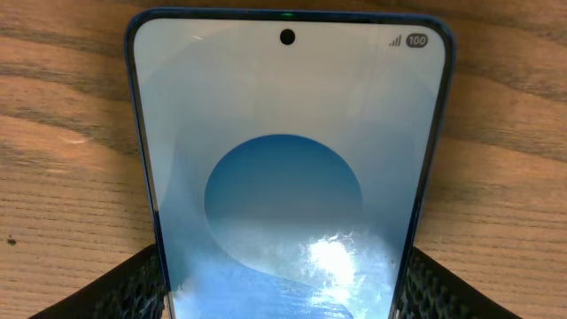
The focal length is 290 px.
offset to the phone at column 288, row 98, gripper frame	right by 0.1 cm; up by 5.6 cm; back by 0.5 cm
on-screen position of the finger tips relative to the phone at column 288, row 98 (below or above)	below
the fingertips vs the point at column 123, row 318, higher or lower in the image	higher
